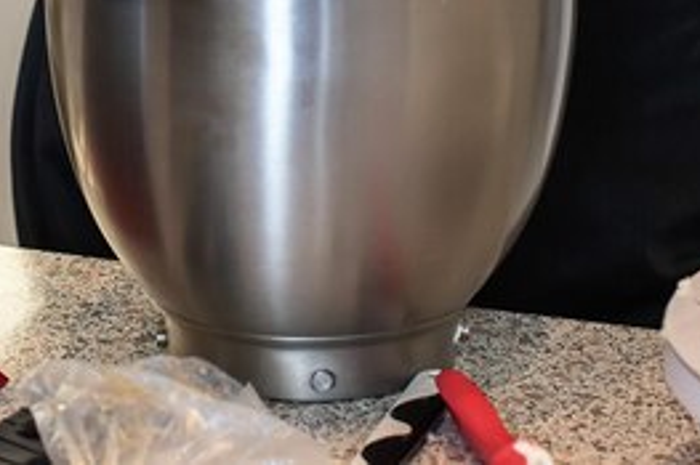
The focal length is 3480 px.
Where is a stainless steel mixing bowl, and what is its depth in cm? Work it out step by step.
Pixel: (307, 128)
Endpoints: (57, 81), (541, 176)
Apparent size = √((541 − 57)² + (176 − 81)²) = 493 px
Actual size ≈ 19.9 cm
Distance from the camera = focal length × actual size / apparent size = 3480 × 19.9 / 493 = 140.5 cm
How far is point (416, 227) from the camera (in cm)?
140.5
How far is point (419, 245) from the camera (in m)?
1.410
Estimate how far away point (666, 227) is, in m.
1.738
